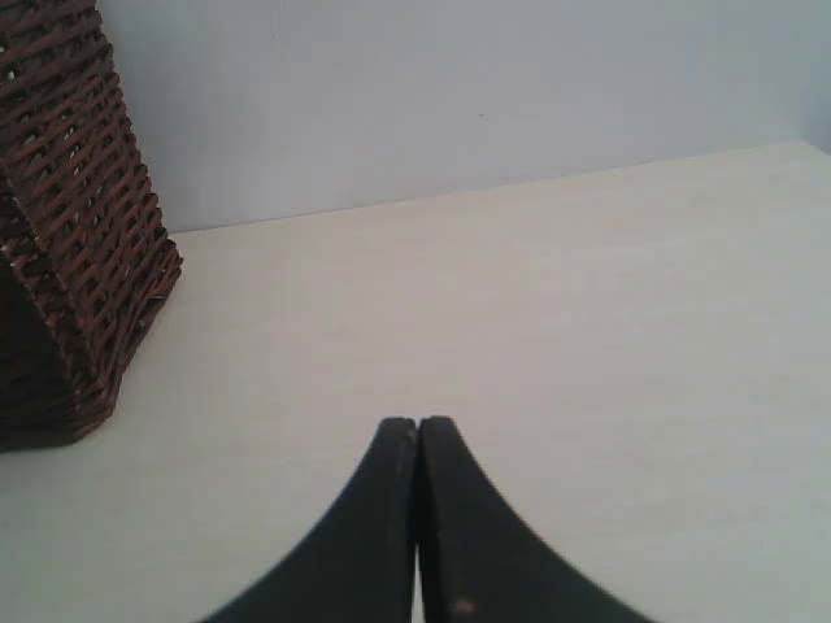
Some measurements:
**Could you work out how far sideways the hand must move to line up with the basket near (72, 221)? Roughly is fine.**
21 centimeters to the left

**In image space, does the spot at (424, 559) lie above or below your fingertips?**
below

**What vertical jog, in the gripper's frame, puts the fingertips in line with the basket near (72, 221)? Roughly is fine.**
3 centimeters down

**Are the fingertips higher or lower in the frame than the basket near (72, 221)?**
lower

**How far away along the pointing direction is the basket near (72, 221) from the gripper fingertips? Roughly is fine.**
29 centimeters

